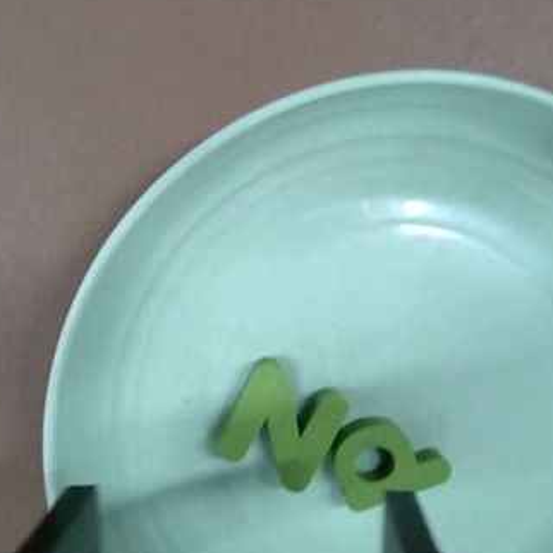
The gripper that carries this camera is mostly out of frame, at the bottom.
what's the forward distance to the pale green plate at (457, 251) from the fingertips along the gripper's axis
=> The axial distance from the jaws to the pale green plate is 38 millimetres.
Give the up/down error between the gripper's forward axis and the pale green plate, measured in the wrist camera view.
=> Viewed through the wrist-mounted camera, the pale green plate is displaced vertically from the gripper's boresight by 69 millimetres up.
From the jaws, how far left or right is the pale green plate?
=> Laterally, the pale green plate lies away from the gripper tips by 62 millimetres to the right.
